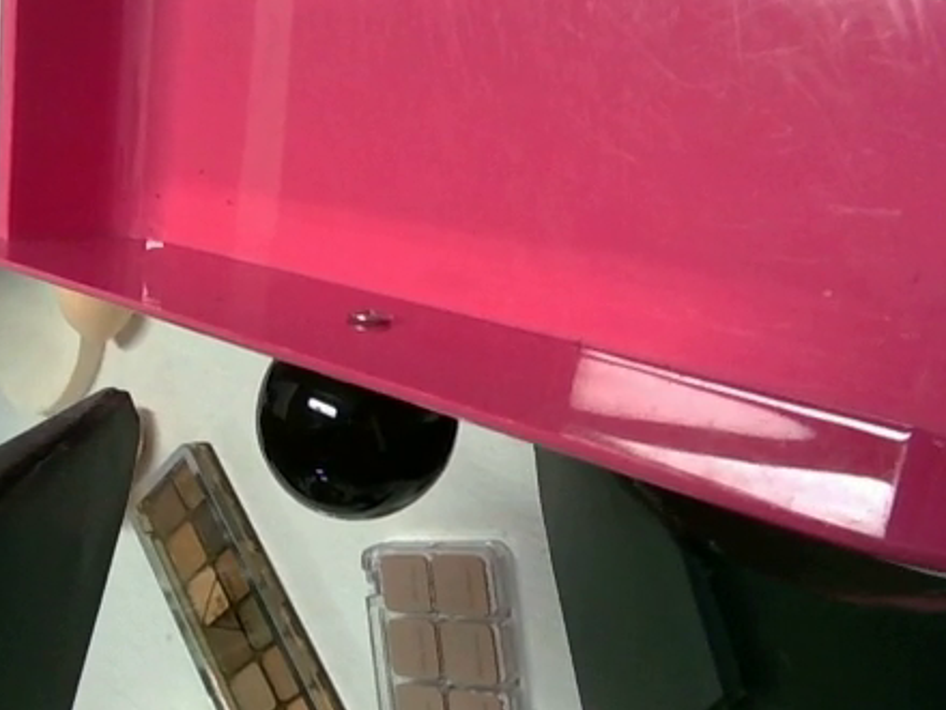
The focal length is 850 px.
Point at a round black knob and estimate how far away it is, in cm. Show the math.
Position in the image: (353, 450)
Endpoints: (259, 422), (435, 480)
Apparent span = √((435 − 259)² + (480 − 422)²) = 185 px
Actual span ≈ 3.0 cm
Distance from the camera = focal length × actual span / apparent span = 850 × 3.0 / 185 = 13.8 cm
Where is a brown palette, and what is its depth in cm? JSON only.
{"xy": [280, 708], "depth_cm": 31.8}
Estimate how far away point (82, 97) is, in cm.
17.1
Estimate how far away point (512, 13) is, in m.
0.133
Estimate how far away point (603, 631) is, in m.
0.108
